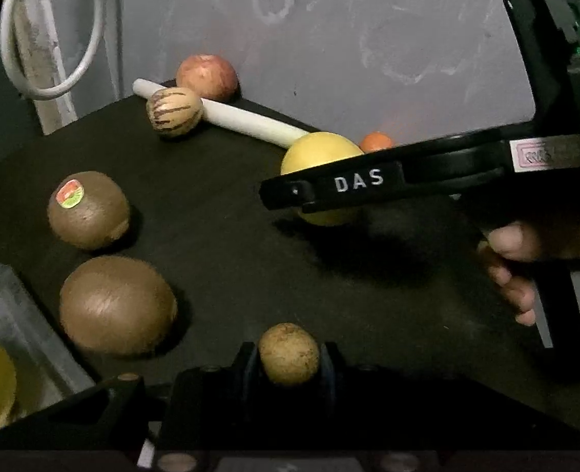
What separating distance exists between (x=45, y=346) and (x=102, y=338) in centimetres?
5.1

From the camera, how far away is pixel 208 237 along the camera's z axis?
0.270 meters

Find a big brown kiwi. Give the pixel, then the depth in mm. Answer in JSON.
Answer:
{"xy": [117, 305], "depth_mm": 172}

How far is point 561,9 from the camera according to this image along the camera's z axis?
0.086m

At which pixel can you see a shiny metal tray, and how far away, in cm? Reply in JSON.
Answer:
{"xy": [3, 295], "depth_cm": 21.0}

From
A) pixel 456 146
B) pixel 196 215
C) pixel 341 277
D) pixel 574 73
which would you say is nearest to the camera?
pixel 574 73

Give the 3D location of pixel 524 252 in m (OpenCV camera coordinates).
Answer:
(0.099, 0.006, 0.139)

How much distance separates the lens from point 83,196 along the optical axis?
0.755ft

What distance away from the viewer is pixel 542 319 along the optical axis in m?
0.161

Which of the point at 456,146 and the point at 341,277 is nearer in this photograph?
the point at 456,146

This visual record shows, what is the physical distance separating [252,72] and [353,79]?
0.134 m

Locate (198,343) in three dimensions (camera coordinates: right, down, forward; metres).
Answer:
(-0.053, 0.062, 0.209)

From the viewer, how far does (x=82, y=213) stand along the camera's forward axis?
22.7 cm

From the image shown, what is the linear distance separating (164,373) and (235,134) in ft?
0.833

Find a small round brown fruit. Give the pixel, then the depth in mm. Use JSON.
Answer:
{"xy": [288, 352], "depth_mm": 125}

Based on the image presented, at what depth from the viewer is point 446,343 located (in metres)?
0.215

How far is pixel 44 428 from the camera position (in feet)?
0.200

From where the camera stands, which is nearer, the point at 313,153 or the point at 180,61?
the point at 313,153

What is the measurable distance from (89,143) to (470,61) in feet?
1.216

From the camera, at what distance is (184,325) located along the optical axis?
0.713 feet
